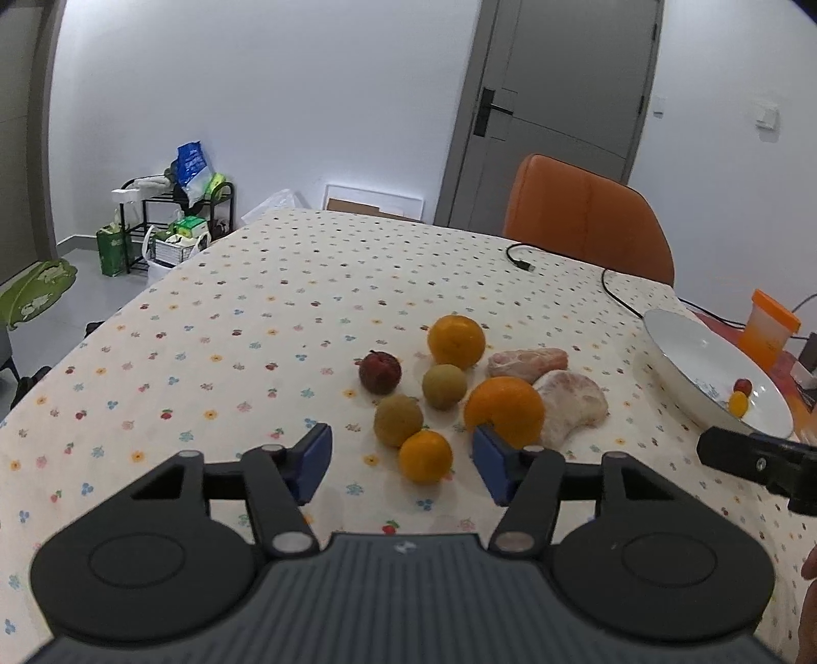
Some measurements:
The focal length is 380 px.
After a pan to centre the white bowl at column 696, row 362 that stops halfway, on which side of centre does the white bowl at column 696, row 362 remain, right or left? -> right
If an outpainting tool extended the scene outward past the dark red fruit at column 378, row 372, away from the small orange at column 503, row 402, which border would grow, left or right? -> left
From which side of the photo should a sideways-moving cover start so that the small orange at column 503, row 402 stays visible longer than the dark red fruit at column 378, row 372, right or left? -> left
